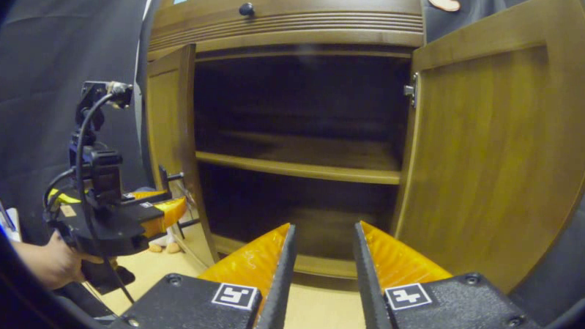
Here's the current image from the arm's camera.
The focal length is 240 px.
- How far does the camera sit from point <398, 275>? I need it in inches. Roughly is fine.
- 3 inches
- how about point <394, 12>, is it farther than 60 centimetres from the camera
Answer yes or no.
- no
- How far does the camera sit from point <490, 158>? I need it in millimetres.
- 122 millimetres
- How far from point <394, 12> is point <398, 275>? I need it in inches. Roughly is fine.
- 15 inches
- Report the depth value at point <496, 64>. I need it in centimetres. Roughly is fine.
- 10 centimetres
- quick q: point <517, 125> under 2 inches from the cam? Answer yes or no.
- no
